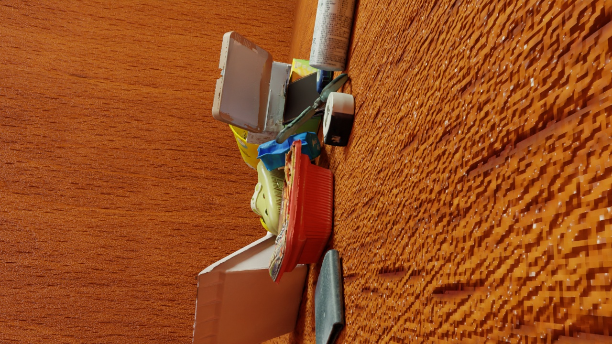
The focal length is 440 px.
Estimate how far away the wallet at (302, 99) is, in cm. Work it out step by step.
Edges: (316, 72), (283, 124)
True size ≈ 12.4 cm
Size in pixels = √((316 − 283)² + (124 − 72)²) = 62 px
Distance from the camera = focal length × true size / size in pixels = 440 × 12.4 / 62 = 88.0 cm
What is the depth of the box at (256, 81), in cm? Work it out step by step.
Edges: (260, 47), (246, 141)
True size ≈ 20.4 cm
Size in pixels = √((260 − 246)² + (141 − 47)²) = 95 px
Distance from the camera = focal length × true size / size in pixels = 440 × 20.4 / 95 = 94.5 cm
